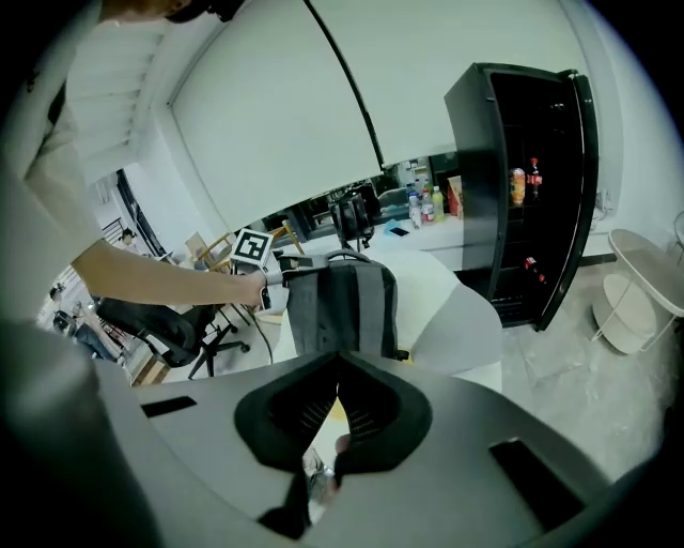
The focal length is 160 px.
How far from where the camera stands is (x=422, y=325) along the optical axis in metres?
0.525

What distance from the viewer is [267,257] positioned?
26.9 centimetres

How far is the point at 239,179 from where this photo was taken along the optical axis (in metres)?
1.190

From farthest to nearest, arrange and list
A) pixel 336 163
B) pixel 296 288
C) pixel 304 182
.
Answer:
pixel 304 182
pixel 336 163
pixel 296 288

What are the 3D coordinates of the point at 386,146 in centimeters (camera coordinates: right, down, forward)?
(27.0, -71.1, 78.4)

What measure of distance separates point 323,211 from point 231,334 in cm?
169.5

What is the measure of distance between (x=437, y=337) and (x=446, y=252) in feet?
1.924

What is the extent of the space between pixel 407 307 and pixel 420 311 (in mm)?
50

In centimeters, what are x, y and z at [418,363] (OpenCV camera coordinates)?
(28.3, 33.7, 50.1)

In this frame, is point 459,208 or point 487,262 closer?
point 487,262

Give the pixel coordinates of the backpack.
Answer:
(343, 304)

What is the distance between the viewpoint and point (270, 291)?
10.83 inches

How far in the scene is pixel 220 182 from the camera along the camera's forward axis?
1263mm

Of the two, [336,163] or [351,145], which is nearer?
[351,145]

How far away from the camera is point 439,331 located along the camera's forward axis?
0.475 metres

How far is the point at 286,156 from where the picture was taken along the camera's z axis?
97.7 cm

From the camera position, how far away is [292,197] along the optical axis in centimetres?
117.3

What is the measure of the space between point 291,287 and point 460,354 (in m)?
0.519
